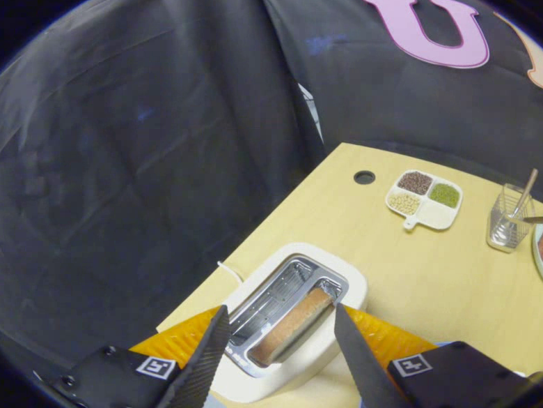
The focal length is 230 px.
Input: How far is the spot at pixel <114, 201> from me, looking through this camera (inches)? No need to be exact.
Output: 20 inches
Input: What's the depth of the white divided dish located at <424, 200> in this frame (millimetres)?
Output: 411 millimetres
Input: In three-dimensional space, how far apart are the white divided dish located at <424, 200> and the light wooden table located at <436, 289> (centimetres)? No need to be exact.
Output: 22 centimetres
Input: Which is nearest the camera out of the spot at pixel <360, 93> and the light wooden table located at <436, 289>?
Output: the light wooden table located at <436, 289>
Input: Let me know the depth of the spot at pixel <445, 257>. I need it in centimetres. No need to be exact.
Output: 32 centimetres
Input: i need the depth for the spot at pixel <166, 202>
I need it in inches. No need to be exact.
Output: 24 inches
